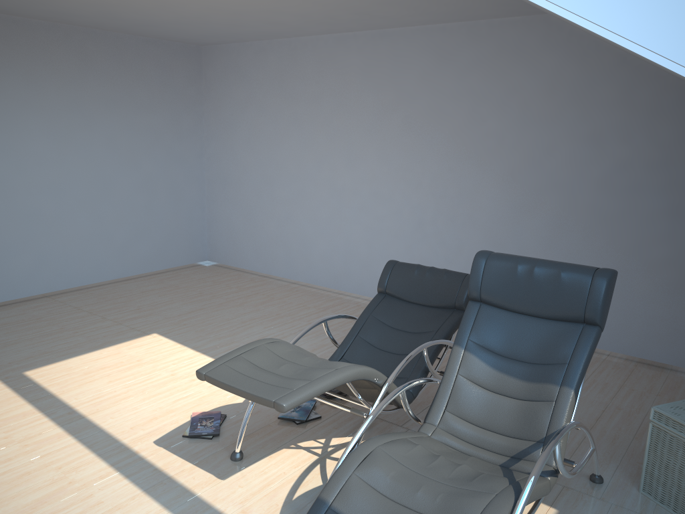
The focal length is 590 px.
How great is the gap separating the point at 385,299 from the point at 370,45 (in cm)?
321

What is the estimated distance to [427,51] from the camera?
19.4ft

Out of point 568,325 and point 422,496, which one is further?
point 568,325

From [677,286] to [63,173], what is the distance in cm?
621

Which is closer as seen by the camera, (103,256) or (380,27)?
(380,27)

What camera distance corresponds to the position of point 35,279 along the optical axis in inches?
256

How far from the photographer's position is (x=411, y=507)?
7.56 feet

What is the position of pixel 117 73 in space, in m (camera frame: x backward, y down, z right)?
(-6.92, -2.13, -2.63)

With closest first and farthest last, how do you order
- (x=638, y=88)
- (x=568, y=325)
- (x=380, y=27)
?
(x=568, y=325)
(x=638, y=88)
(x=380, y=27)

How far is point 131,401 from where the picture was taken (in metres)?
4.18

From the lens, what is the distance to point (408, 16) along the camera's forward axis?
5434mm

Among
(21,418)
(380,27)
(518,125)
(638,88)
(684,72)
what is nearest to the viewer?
(684,72)

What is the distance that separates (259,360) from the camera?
317 cm

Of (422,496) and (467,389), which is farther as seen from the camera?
(467,389)

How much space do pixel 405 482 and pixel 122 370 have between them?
3.04 m

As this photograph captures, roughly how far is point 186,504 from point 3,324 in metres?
3.65

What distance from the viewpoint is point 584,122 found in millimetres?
5113

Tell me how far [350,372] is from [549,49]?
146 inches

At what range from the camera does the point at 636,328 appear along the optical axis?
5.12 m

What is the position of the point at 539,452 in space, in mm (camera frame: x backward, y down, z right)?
(-2781, 917, 923)

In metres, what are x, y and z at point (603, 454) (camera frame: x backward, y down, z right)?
(-3.65, 1.21, 1.61)

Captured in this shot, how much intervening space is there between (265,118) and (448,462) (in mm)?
5599

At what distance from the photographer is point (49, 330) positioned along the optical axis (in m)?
5.56
